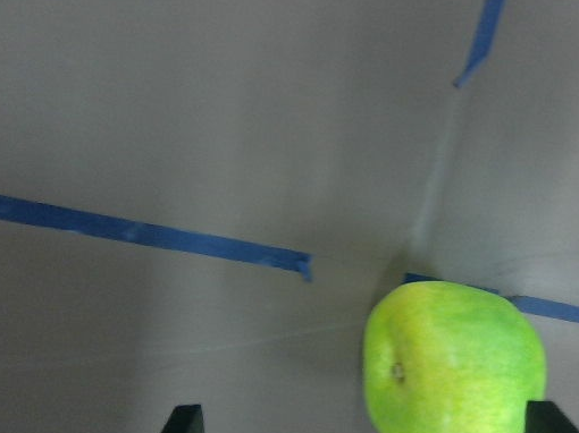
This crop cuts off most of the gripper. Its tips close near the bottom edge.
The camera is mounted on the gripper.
Operator question: is the apple to the gripper's left in this view?
A. No B. Yes
A.
With 3 inches more along my pointing direction, would I still be short of the apple?
A. Yes B. No
B.
